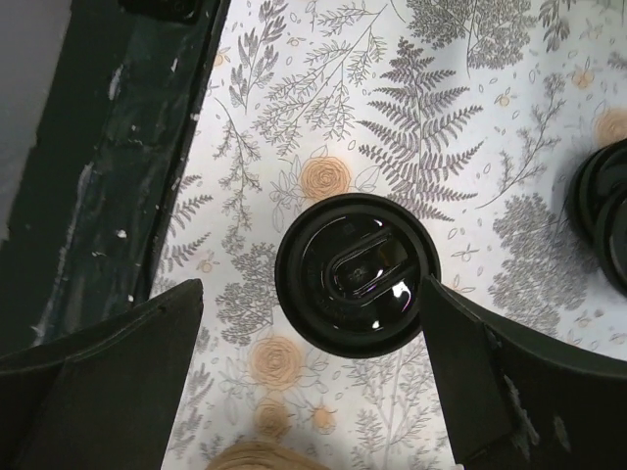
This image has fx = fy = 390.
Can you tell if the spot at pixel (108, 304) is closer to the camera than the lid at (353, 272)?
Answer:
No.
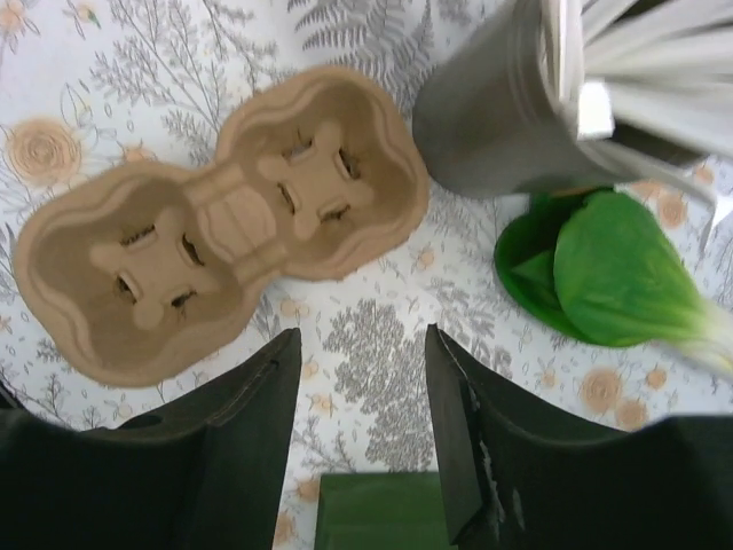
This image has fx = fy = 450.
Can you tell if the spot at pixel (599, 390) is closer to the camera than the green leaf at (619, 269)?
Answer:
No.
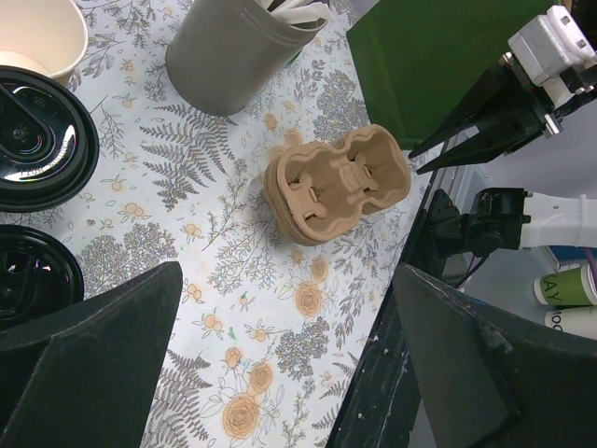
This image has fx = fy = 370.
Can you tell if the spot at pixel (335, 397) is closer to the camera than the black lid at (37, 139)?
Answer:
No.
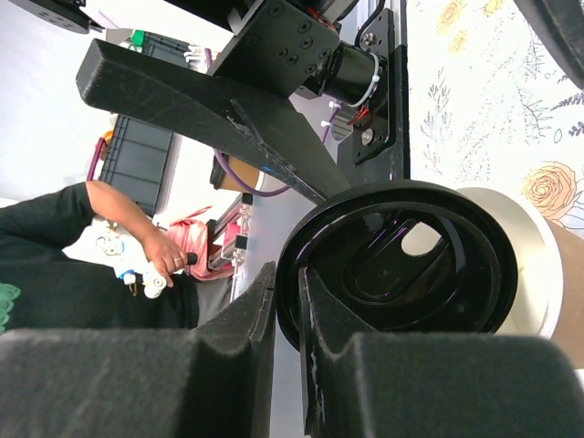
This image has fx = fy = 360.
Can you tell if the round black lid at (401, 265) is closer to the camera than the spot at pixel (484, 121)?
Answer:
Yes.
